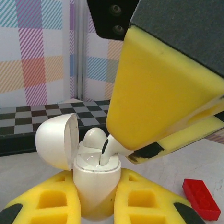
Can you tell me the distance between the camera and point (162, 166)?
404 millimetres

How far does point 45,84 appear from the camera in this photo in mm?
651

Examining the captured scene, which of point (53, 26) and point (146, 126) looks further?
point (53, 26)

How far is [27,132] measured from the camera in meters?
0.40

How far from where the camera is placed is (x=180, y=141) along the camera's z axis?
0.381ft

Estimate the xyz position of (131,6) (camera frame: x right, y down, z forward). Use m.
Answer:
(0.013, -0.070, 0.126)

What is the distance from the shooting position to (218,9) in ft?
0.18

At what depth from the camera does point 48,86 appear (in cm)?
66.6

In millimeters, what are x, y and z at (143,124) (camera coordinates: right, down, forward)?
(11, 4, 64)

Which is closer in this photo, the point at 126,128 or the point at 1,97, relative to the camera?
the point at 126,128

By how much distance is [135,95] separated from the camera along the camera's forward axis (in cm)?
6.3

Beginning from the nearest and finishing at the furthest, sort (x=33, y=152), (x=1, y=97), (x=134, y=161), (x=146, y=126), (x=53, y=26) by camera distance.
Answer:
(x=146, y=126), (x=134, y=161), (x=33, y=152), (x=1, y=97), (x=53, y=26)

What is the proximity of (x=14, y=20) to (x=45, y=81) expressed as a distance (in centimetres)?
21.3

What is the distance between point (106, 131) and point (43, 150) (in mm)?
396

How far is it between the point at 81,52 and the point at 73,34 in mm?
74

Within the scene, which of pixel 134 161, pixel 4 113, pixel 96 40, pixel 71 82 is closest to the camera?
pixel 134 161

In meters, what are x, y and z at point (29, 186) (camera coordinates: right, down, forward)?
(-0.143, 0.129, 0.314)

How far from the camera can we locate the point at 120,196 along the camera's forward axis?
65mm

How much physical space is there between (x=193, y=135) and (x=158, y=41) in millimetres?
79

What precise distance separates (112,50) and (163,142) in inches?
24.57

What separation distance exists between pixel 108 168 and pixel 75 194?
0.01 metres

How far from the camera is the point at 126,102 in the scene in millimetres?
67

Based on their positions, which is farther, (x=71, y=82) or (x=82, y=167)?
(x=71, y=82)
